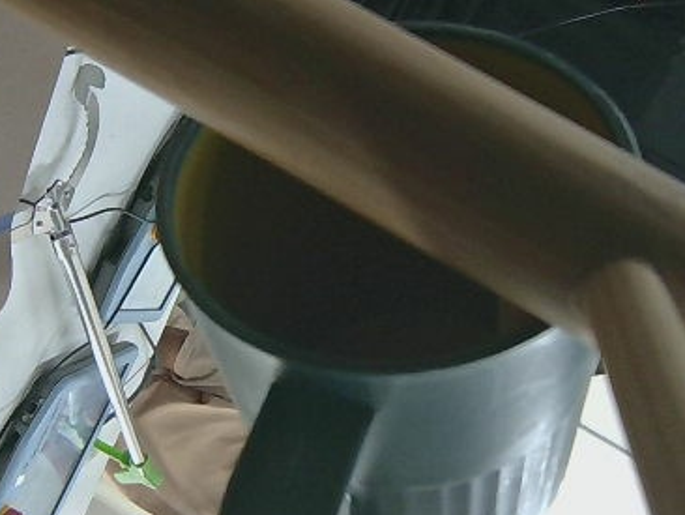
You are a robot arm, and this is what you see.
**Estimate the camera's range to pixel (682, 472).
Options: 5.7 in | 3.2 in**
3.2 in

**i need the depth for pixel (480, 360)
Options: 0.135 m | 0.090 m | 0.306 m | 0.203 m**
0.135 m

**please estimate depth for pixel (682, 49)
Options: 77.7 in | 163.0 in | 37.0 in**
37.0 in

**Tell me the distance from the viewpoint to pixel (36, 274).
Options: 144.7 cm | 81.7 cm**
81.7 cm

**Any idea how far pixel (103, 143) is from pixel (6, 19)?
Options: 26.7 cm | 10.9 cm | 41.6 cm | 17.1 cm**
41.6 cm

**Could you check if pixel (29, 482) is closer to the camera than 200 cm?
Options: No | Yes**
Yes

